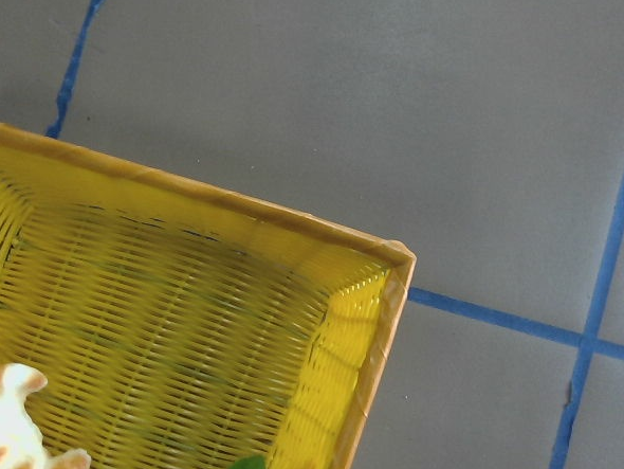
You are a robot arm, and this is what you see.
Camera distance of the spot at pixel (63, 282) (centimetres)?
32.8 cm

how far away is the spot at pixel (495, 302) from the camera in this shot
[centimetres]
34.1 cm

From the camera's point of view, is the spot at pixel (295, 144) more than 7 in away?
yes

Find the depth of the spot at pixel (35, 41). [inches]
13.9 in

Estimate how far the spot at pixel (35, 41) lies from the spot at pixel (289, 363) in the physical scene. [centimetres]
29.1 cm

